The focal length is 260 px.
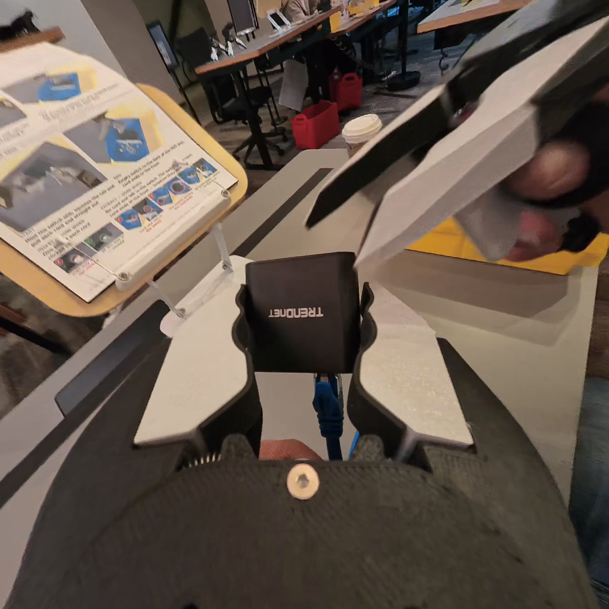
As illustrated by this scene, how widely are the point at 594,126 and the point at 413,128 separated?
0.238ft

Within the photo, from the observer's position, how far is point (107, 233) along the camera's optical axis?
0.341 meters

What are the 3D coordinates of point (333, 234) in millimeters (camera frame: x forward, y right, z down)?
(552, 63, -152)

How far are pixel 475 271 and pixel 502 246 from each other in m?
0.346

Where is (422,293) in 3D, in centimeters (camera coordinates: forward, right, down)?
(40.0, 18.4, -1.7)

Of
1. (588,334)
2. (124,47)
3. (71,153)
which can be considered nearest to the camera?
(588,334)

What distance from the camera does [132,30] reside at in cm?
469.6

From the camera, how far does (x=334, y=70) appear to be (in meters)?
2.951

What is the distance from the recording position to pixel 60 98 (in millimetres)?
361

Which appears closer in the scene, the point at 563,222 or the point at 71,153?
the point at 563,222

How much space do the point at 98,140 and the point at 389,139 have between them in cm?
42.6

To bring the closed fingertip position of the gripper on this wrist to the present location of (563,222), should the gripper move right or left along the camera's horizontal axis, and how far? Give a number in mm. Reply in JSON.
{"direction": "right", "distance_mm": 122}

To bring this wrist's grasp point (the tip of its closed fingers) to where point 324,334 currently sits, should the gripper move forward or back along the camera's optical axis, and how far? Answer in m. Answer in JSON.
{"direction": "back", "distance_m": 0.036}

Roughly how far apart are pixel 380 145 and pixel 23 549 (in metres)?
0.597

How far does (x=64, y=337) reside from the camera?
176.8 centimetres

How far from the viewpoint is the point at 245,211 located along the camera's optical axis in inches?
28.53

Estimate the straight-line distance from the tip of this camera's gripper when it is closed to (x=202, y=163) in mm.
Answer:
385

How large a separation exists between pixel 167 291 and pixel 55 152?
0.304m

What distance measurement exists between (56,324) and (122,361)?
203.7cm

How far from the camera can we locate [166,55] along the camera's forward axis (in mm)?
2326

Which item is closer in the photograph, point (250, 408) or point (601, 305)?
point (250, 408)

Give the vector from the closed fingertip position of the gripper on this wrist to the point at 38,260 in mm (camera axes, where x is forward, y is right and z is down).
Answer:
(166, -322, -43)

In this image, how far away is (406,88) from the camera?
2.998 meters

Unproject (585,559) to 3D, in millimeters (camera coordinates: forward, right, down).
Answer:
(217, 239, 217)

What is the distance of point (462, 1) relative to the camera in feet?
4.383

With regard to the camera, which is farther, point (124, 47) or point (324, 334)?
point (124, 47)

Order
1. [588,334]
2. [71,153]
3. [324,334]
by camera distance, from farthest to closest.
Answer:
[71,153], [588,334], [324,334]
